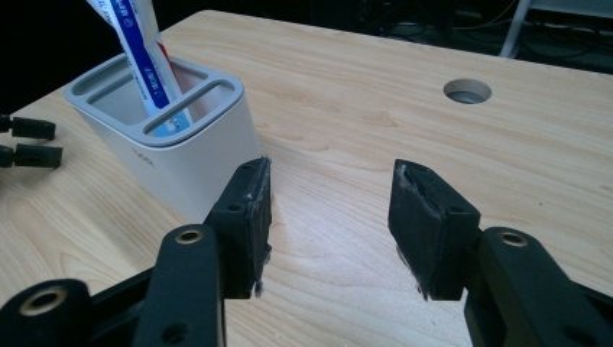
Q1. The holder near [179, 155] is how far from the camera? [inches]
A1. 7.2 in

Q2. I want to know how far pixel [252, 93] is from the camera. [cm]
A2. 40.5 cm

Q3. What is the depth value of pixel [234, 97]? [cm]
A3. 19.8 cm

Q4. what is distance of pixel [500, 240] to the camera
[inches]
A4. 2.6 in

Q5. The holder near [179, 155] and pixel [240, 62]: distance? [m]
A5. 0.319 m

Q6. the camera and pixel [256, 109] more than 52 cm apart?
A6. no

